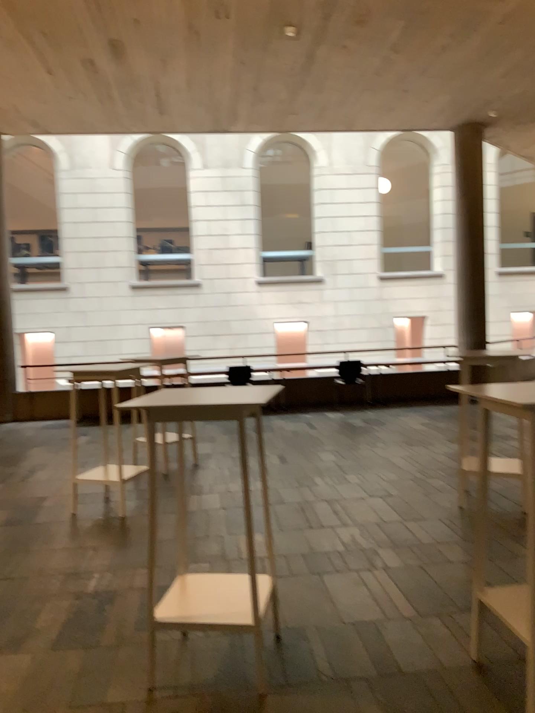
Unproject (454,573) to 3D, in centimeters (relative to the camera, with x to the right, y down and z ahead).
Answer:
(106, 126, 341)

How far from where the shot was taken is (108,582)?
3.45 meters

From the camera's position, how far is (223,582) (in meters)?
2.73

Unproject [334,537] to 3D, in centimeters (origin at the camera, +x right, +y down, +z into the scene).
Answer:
(44, 124, 402)

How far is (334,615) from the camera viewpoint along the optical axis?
2.98 metres

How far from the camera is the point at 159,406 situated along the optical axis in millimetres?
2463

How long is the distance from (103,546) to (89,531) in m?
0.31

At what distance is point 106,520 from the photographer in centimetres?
448

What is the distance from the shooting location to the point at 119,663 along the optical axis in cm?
262

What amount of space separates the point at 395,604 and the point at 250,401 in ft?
4.81

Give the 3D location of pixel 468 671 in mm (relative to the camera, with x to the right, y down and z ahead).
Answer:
(828, 1316, 2469)

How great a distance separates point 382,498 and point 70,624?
102 inches

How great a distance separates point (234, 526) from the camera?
4.37 meters

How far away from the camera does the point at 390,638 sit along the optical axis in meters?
2.76

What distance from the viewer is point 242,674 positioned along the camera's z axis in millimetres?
2494
